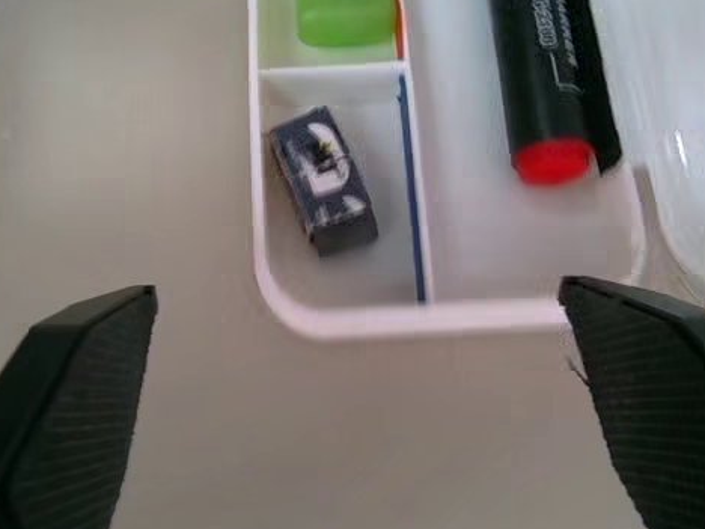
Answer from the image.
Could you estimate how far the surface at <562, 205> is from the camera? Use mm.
It's 157 millimetres away.
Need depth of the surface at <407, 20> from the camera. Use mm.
Roughly 172 millimetres from the viewpoint.
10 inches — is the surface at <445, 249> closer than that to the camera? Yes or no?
yes
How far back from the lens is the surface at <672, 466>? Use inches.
Close to 3.0 inches.
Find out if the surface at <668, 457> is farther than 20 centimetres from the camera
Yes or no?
no
